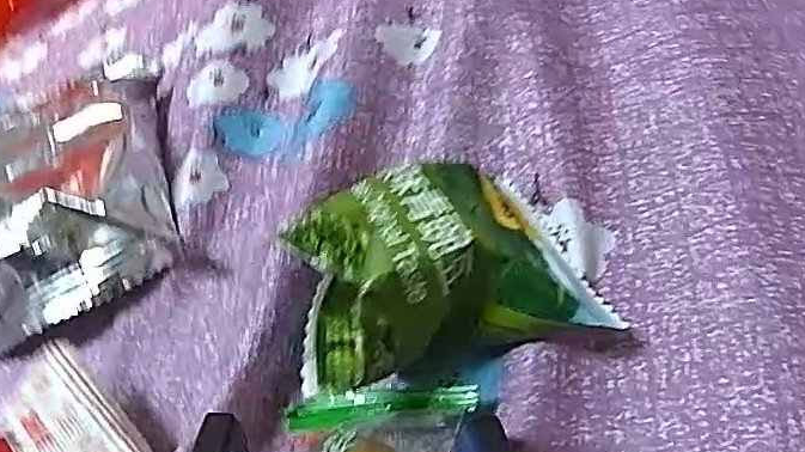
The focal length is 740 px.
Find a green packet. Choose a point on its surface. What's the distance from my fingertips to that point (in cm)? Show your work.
Where the fingertips would meet: pixel (350, 445), depth ≈ 12.9 cm
Green packet: pixel (439, 262), depth ≈ 12.8 cm
Ahead = object depth - fingertip depth = 12.8 - 12.9 = -0.1 cm
Right of the fingertips ≈ 1.5 cm
Down from the fingertips ≈ -3.3 cm
Total distance = sqrt(ahead^2 + right^2 + down^2) = sqrt((-0.1)^2 + 1.5^2 + (-3.3)^2) = 3.6 cm
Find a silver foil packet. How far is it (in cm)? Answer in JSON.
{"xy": [67, 197], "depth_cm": 17.7}
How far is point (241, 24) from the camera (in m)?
0.229
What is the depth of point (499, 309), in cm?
13.3
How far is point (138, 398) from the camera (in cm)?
16.2
